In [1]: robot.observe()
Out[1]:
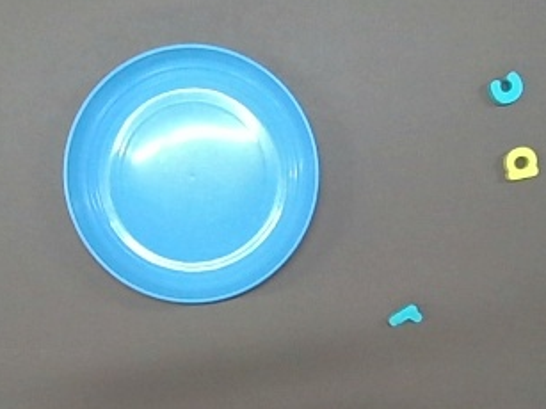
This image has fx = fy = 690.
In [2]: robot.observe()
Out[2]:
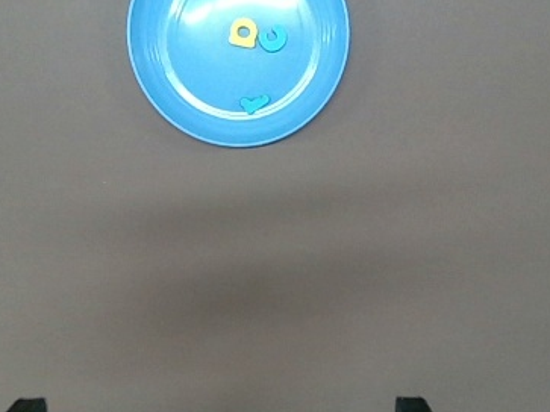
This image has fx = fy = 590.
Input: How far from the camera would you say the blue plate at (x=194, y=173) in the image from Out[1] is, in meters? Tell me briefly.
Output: That's 0.552 metres.
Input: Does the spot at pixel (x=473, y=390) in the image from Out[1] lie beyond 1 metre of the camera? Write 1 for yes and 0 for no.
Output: 0
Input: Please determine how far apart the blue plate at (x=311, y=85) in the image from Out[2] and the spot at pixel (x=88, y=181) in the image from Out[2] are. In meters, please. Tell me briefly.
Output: Somewhere around 0.232 metres.
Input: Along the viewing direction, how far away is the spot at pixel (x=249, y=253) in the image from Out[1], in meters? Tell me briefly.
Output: Roughly 0.552 metres.
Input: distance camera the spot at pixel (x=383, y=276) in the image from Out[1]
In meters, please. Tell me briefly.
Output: Close to 0.571 metres.
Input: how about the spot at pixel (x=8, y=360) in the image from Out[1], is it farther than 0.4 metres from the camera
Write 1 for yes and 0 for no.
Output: 1
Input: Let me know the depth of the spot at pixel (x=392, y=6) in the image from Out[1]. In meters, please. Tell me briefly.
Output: It's roughly 0.571 metres from the lens.
